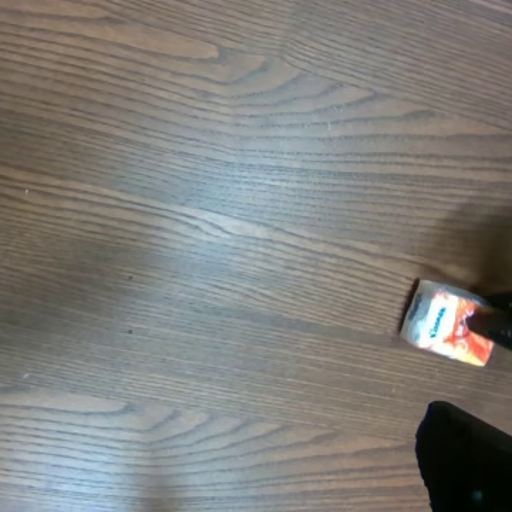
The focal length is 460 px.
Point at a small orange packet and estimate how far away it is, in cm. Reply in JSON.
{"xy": [438, 333], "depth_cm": 37.9}
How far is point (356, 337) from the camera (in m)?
0.39
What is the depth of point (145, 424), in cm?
37.4
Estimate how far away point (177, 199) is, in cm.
35.4
